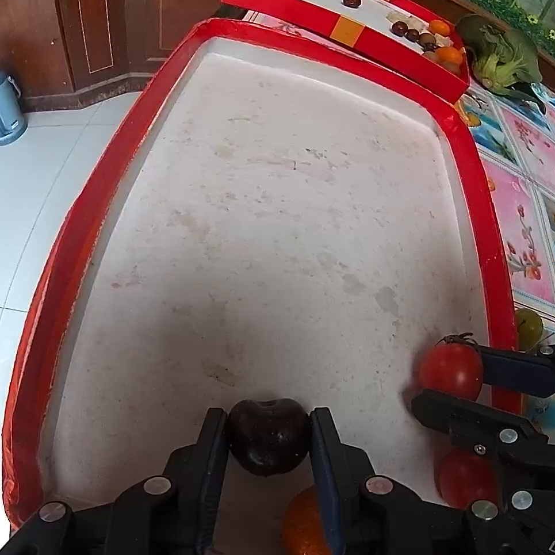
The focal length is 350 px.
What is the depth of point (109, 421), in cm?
11.9
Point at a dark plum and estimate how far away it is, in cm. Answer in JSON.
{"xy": [267, 436], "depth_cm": 10.7}
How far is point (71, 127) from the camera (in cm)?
107.2
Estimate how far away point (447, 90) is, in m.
0.255
